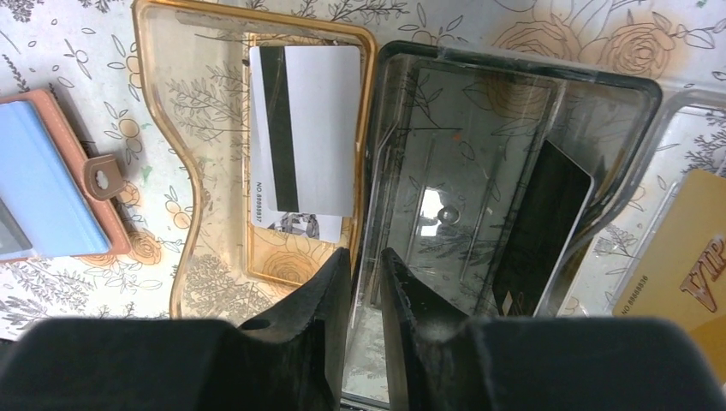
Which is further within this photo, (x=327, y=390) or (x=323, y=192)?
(x=323, y=192)

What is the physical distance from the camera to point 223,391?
0.04 metres

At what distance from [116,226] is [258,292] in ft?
0.32

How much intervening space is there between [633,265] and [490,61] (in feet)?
0.49

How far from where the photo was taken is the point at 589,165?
0.409 feet

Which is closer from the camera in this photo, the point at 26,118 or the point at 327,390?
the point at 327,390

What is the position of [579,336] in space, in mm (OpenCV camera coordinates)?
(19, 11, 32)

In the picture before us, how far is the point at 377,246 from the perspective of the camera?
212mm

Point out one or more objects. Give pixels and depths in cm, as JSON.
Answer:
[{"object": "compartment tray", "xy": [197, 185], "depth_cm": 21.7}]

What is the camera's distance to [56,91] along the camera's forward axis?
0.21 m

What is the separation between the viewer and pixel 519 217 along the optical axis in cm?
18.6

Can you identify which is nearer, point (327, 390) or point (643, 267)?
point (327, 390)

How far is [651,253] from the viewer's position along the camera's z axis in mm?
179

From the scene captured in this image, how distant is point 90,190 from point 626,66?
0.26 metres

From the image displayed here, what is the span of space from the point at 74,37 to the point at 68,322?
227 millimetres

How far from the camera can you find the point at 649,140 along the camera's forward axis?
10.5 cm

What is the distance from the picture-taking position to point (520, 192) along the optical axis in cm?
18.4

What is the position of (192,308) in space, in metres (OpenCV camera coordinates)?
(-0.124, 0.071, 0.263)
